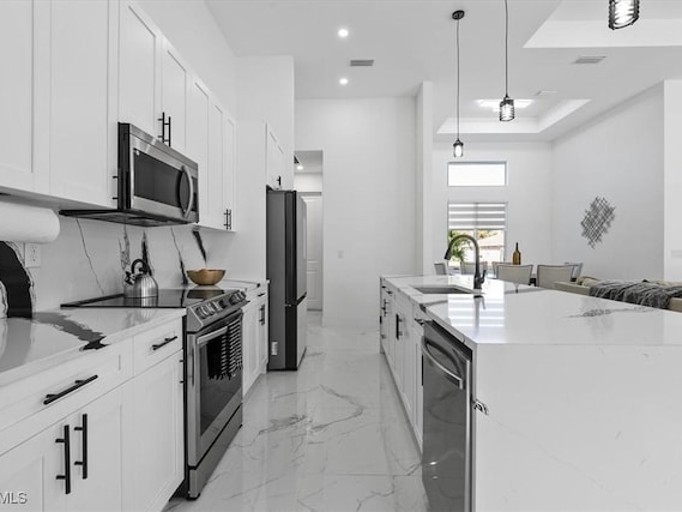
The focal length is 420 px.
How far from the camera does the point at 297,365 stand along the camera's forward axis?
161 inches

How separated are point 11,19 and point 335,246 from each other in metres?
5.38

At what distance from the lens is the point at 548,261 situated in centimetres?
899

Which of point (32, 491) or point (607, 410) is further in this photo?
point (607, 410)

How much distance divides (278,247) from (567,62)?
4.41 meters

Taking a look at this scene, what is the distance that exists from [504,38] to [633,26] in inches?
60.9

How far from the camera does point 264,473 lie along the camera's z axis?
2.16m

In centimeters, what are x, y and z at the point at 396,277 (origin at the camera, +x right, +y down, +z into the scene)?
(57, 22, 436)

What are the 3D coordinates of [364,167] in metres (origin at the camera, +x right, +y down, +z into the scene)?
(0.36, -1.35, 6.41)

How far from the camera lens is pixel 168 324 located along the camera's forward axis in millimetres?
1742

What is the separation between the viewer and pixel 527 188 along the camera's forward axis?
8.95 m

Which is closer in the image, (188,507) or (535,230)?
(188,507)

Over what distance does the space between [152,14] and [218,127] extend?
0.88 metres

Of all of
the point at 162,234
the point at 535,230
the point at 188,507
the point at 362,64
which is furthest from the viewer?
the point at 535,230

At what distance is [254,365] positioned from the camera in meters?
3.37

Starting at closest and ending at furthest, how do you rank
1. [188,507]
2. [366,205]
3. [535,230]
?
[188,507] < [366,205] < [535,230]

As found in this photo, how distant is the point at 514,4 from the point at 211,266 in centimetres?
386

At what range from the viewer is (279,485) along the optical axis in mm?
2053

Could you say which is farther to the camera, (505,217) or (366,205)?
(505,217)

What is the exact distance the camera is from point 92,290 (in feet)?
7.17

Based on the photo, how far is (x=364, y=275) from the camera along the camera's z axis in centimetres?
648

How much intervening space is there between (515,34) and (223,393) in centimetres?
474

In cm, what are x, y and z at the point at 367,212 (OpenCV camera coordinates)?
(40, -66, 644)
